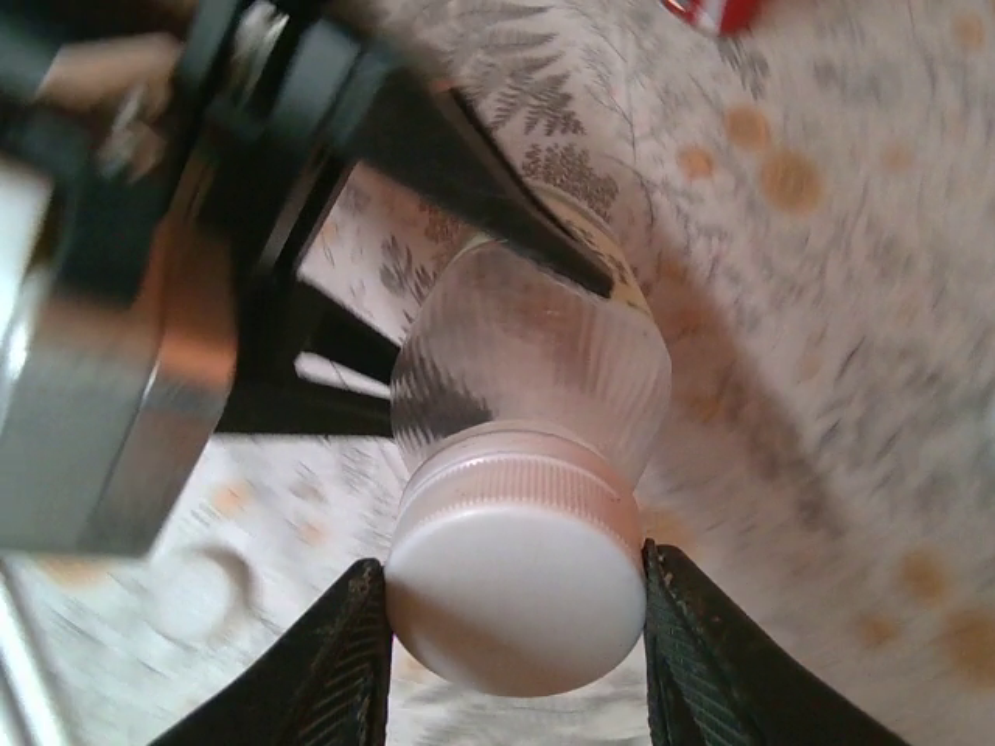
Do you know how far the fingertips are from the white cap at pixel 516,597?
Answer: Approximately 12 millimeters.
